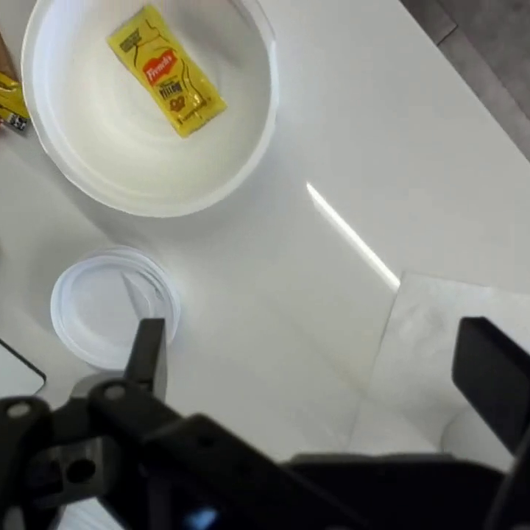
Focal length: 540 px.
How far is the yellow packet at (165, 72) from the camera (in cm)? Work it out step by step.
True size ~ 3.6 cm
Edge pixels: (145, 88), (188, 55)
Size in pixels = sqrt((188 - 145)**2 + (88 - 55)**2) = 54 px
Distance from the camera = focal length * true size / size in pixels = 540 * 3.6 / 54 = 36.0 cm
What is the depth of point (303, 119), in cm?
37.3
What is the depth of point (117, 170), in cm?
36.8
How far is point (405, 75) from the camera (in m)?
0.358
